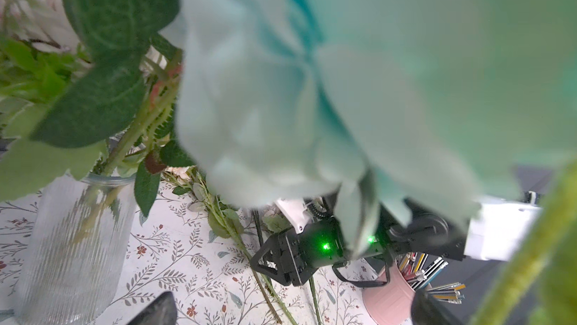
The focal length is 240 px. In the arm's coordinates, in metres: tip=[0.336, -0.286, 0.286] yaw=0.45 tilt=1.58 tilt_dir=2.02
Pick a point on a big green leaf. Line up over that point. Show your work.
Big green leaf: pixel (97, 106)
Where the gripper would land: below the image
Error right in the image ~ -0.082 m
Error up in the image ~ 0.006 m
Image right, in the arm's axes = (cos(yaw), sin(yaw)) = (cos(0.45), sin(0.45)) = (0.900, 0.435)
Image up, in the arm's axes = (-sin(yaw), cos(yaw)) = (-0.435, 0.900)
Move = error right * image right + error up * image up = -0.082 * (0.900, 0.435) + 0.006 * (-0.435, 0.900) = (-0.076, -0.030) m
New position = tip + move = (0.336, -0.286) + (-0.076, -0.030) = (0.260, -0.316) m
Length of the move = sqrt((-0.076)**2 + (-0.030)**2) = 0.082 m
Already lined up (within 0.02 m)? 0.082 >= 0.02, so no
